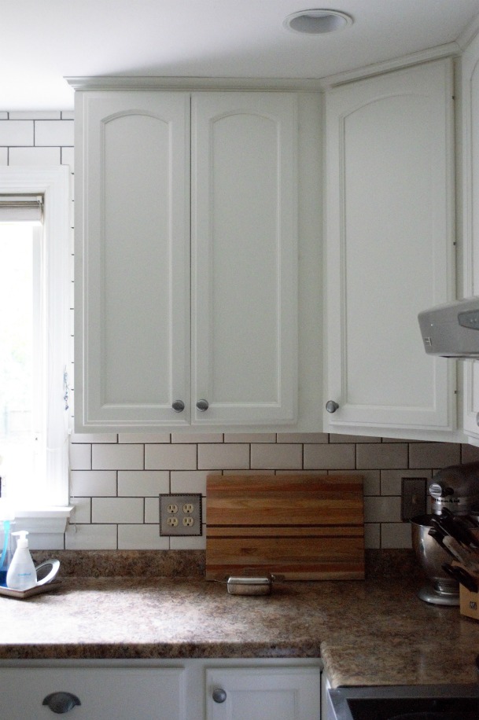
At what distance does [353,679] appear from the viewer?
1502 mm

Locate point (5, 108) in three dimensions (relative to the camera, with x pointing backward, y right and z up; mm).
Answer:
(-2305, -768, 823)

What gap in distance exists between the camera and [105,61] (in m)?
1.86

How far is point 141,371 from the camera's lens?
6.40ft

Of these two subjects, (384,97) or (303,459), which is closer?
(384,97)

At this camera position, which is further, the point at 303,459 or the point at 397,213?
the point at 303,459

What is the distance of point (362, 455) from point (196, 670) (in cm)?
89

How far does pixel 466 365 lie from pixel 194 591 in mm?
1052

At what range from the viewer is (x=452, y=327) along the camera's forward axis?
116 cm

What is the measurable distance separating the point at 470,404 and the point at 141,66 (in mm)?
1224

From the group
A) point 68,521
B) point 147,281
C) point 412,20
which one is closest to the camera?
point 412,20

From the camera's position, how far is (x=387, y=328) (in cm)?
185

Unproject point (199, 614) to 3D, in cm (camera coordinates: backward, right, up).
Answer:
(-192, -11, -69)

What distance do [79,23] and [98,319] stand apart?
0.74m

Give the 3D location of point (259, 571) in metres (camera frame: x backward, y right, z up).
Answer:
(-2.17, 0.06, -0.65)

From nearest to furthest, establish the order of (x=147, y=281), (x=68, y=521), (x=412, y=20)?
(x=412, y=20)
(x=147, y=281)
(x=68, y=521)

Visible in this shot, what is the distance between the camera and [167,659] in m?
1.74

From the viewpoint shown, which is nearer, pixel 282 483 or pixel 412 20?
pixel 412 20

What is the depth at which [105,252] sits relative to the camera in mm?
1958

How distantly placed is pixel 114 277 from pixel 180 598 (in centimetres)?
95

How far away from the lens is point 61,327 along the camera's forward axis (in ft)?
7.63

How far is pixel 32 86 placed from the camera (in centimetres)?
209

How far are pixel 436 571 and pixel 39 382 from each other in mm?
1394
